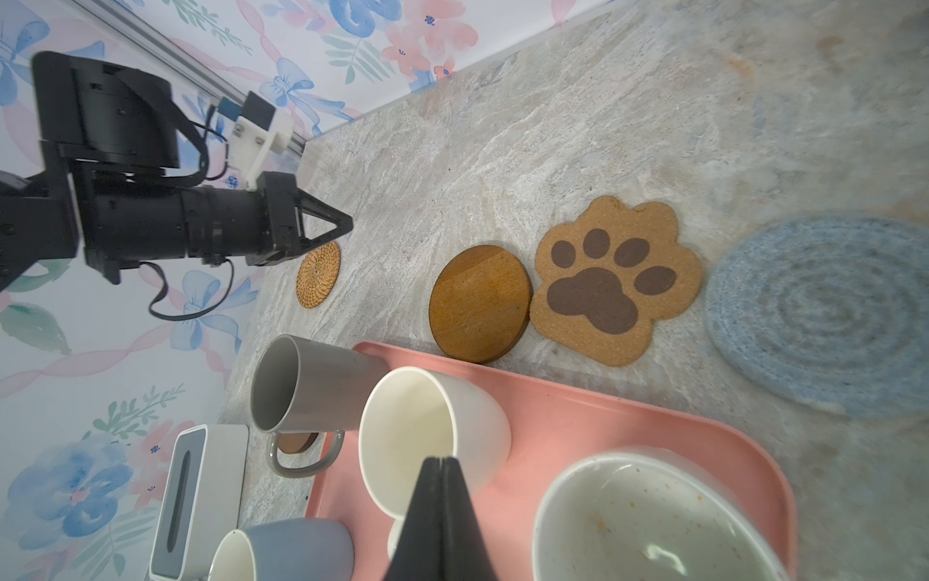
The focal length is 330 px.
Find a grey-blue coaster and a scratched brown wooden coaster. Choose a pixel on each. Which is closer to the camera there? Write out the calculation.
Grey-blue coaster: at (817, 291), depth ≈ 18.1 cm
Scratched brown wooden coaster: at (482, 289), depth ≈ 31.1 cm
Depths: 18.1 < 31.1
Closer to the camera: grey-blue coaster
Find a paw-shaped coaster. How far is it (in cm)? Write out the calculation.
Pixel: (617, 271)
Opposite edges: (559, 225), (656, 320)
Apparent size = √((656 - 559)² + (320 - 225)²) = 136 px
Actual size ≈ 10.3 cm
Depth = focal length × actual size / apparent size = 330 × 10.3 / 136 = 25.0 cm
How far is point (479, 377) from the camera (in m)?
0.292
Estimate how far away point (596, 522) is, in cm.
20.5
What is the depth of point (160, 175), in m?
0.251
